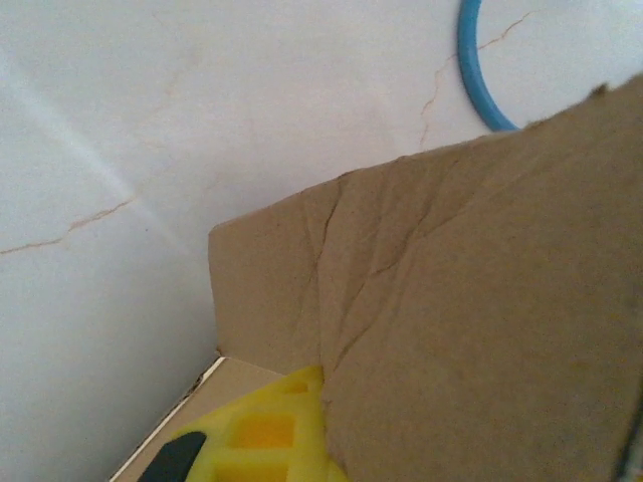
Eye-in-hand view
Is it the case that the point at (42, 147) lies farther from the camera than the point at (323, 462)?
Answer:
yes
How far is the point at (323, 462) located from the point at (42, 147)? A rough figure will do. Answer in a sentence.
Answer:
A string stretched from the point at (323, 462) to the point at (42, 147) would measure 16cm.
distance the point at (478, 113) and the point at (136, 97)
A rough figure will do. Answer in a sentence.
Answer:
The Euclidean distance from the point at (478, 113) to the point at (136, 97) measures 17cm.
